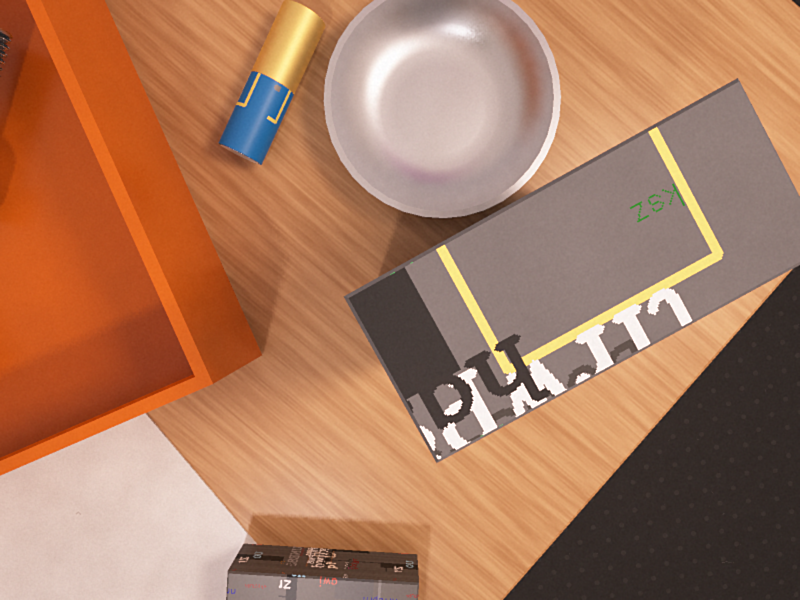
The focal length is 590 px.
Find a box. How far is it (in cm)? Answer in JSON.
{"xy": [584, 271], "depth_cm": 12.1}
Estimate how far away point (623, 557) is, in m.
1.10
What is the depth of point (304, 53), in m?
0.26
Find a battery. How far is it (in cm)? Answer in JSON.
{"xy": [272, 82], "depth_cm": 25.9}
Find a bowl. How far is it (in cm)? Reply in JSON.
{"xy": [442, 103], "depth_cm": 27.6}
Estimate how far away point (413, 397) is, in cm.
12.2
